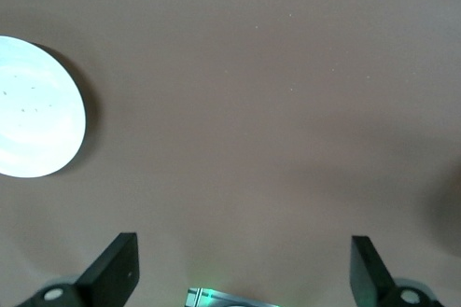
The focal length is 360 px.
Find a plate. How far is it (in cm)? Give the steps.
Pixel: (27, 106)
Endpoints: (27, 43), (27, 176)
Apparent size = 176 - 43 = 133 px
Physical size ≈ 21.4 cm
Distance = focal length * physical size / apparent size = 360 * 21.4 / 133 = 57.9 cm
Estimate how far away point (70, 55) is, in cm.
55.5
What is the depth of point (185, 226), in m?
0.639
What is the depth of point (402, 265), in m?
0.650
